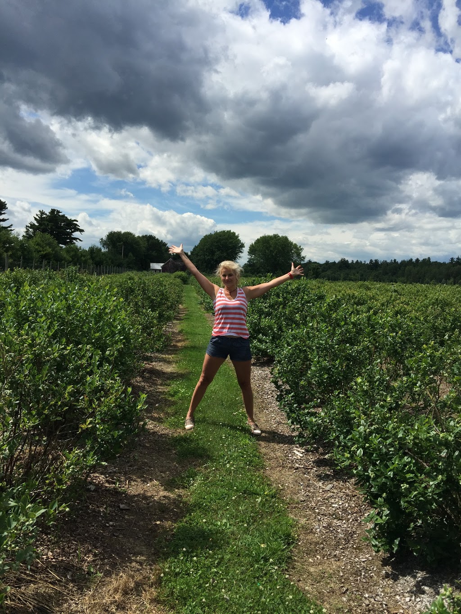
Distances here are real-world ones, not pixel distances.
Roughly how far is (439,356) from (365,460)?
1481 mm

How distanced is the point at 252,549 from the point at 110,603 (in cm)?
105

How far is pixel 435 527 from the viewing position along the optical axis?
7.88ft

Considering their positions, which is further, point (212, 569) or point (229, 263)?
point (229, 263)

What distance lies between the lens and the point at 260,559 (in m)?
2.77

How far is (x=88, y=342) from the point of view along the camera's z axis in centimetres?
365

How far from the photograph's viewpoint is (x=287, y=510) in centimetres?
344

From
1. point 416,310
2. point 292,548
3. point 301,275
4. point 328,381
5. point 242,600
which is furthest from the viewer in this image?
point 416,310

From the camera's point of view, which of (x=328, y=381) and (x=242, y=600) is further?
(x=328, y=381)

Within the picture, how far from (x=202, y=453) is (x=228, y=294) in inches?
73.2

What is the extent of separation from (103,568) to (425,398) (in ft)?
9.16

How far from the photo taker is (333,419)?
3.75 meters

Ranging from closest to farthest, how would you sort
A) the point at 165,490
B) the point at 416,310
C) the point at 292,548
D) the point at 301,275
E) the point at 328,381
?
1. the point at 292,548
2. the point at 165,490
3. the point at 328,381
4. the point at 301,275
5. the point at 416,310

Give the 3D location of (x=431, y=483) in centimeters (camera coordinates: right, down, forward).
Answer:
(114, 100, 221)

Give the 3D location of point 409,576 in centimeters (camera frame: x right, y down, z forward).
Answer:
(113, 171, 247)

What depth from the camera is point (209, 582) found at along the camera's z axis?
8.31 ft

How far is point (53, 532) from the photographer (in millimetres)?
2631

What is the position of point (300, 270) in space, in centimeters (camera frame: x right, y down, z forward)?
(88, -46, 493)

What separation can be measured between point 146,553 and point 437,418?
2.43 metres

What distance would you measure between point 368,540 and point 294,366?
238 cm

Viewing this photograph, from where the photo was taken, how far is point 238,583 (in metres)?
2.54

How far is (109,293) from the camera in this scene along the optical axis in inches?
249

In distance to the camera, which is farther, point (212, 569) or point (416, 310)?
point (416, 310)
